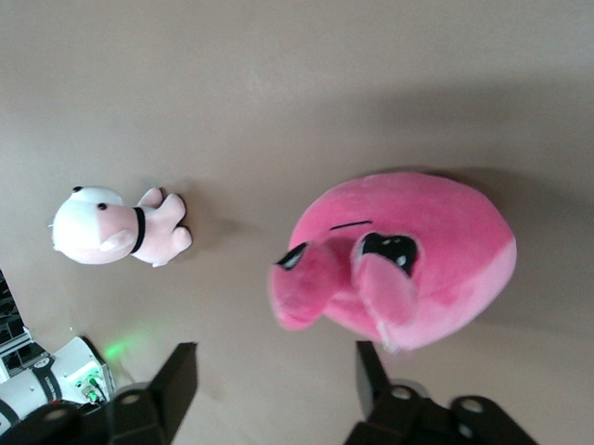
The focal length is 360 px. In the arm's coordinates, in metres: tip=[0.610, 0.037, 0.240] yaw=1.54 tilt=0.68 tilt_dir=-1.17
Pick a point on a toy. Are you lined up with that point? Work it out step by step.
Toy: pixel (408, 260)
Where the gripper would land if lowered straight down: (354, 282)
Offset right in the image: about 0.026 m
Offset up in the image: about 0.013 m
Image right, in the arm's axes = (cos(yaw), sin(yaw)) = (cos(1.54), sin(1.54)) = (0.031, 1.000)
Image up, in the arm's axes = (-sin(yaw), cos(yaw)) = (-1.000, 0.031)
Move = offset right * image right + offset up * image up = 0.026 * (0.031, 1.000) + 0.013 * (-1.000, 0.031) = (-0.012, 0.026) m
Target = tip + move = (0.610, 0.037) + (-0.012, 0.026) = (0.598, 0.063) m
Length of the move = sqrt((-0.012)^2 + 0.026^2) = 0.029 m
Lined up (within 0.02 m)? 0.029 >= 0.02, so no
